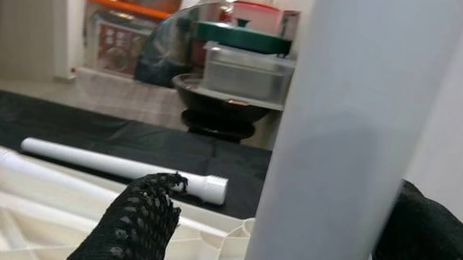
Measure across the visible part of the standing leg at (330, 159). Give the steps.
Physical size: about 2.9 cm
Edge pixels: (277, 137), (399, 188)
Apparent size = sqrt((399 - 277)^2 + (188 - 137)^2) = 132 px
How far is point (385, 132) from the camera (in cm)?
6.3
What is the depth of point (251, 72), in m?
0.91
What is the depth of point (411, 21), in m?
0.06
